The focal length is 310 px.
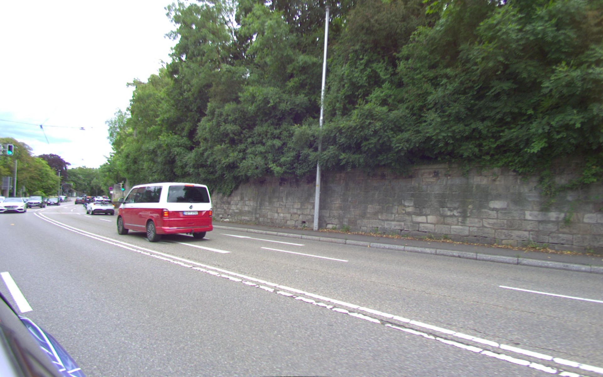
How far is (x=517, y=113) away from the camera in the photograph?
847cm

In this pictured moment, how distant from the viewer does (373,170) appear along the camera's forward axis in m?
11.4

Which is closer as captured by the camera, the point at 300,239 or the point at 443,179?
the point at 443,179

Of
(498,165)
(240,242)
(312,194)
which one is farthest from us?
(312,194)

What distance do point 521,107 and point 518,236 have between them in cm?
348

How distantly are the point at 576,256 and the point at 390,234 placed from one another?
5.01 m

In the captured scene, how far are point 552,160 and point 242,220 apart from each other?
44.5ft

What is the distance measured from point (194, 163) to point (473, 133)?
1527 cm

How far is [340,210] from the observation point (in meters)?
12.9

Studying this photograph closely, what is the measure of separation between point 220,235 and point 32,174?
262ft

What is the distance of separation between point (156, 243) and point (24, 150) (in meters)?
78.5

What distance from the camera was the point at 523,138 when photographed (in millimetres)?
8321

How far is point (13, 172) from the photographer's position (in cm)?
6548

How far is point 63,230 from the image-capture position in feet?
51.9

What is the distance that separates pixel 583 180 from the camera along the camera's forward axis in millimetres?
7955

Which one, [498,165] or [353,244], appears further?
[353,244]

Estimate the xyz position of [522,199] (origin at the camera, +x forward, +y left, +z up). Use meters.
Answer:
(8.90, -6.40, -0.32)

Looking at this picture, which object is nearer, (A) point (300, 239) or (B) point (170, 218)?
(B) point (170, 218)

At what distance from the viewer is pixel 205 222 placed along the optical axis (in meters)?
9.52

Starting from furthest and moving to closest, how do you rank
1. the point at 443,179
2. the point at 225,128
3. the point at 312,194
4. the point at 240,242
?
the point at 225,128
the point at 312,194
the point at 240,242
the point at 443,179

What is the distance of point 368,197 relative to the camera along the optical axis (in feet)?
39.9

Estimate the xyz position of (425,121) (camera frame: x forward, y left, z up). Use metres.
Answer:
(10.11, -4.14, 2.07)

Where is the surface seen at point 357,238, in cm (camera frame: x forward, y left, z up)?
(1192, -231, -189)
